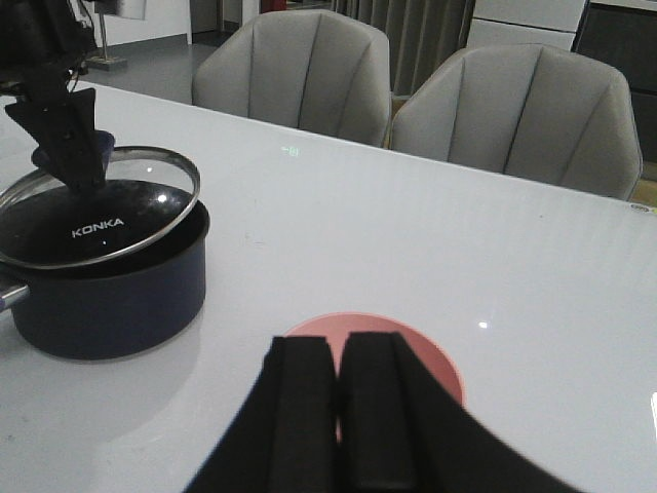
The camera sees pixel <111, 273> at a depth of 15 inches.
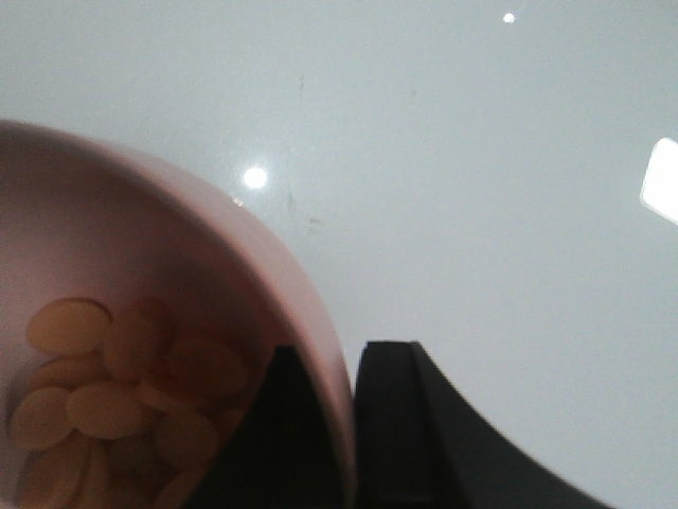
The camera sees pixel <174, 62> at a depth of 15 inches.
